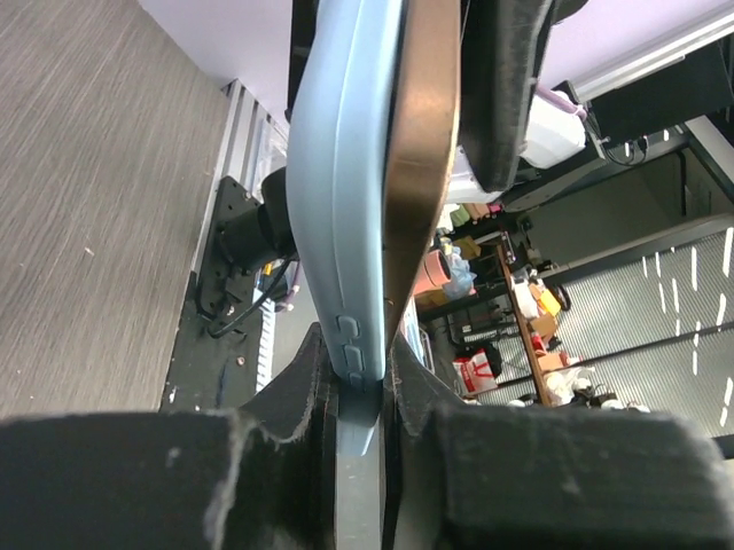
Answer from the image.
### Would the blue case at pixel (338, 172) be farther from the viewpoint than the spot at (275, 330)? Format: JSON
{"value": false}

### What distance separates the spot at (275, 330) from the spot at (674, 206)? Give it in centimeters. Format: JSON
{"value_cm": 472.1}

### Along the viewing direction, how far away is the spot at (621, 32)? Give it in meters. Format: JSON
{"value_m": 0.649}

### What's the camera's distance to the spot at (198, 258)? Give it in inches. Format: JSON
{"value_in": 18.7}

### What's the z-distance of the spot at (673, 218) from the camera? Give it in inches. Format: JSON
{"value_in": 162.4}

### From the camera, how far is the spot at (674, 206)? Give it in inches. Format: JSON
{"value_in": 163.2}

